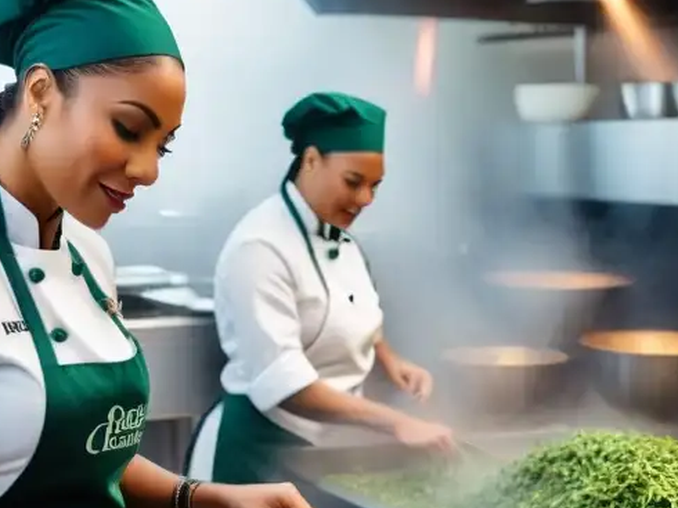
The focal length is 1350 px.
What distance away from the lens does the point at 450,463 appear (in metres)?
2.34

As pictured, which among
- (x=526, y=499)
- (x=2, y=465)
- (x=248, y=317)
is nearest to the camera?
(x=2, y=465)

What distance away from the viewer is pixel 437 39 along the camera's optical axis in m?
4.92

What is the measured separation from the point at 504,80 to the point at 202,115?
111cm

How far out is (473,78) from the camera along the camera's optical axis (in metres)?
4.95

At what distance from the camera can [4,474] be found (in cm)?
138

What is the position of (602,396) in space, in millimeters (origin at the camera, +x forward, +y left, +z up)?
(2766, -541, -293)

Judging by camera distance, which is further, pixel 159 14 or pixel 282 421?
pixel 282 421

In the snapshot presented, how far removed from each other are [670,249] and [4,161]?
354cm

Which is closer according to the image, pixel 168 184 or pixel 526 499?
pixel 526 499

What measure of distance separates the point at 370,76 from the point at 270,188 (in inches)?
21.6

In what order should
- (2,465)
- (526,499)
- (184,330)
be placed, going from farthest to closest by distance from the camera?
1. (184,330)
2. (526,499)
3. (2,465)

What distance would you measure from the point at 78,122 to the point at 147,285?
347 cm

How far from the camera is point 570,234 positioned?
4.78 metres

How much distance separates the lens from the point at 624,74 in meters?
4.81

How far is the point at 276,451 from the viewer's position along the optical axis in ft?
8.60

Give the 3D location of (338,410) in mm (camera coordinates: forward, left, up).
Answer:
(2760, 1, -321)

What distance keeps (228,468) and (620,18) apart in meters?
2.46

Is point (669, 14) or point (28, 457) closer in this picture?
point (28, 457)

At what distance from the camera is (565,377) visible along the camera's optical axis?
2966 mm

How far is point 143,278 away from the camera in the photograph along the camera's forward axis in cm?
483

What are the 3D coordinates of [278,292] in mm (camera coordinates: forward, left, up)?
(2889, 129, -83)

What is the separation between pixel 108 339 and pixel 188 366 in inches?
115
